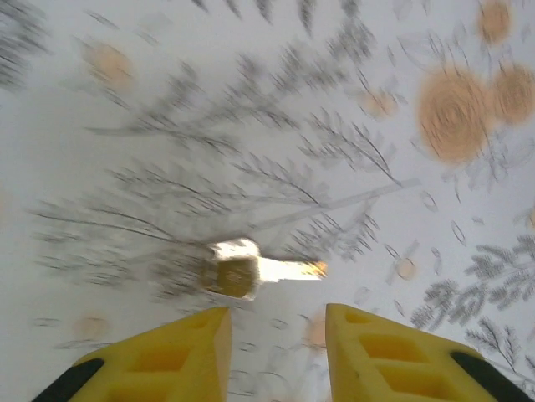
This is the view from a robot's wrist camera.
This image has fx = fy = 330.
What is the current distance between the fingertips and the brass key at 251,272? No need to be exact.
4 centimeters

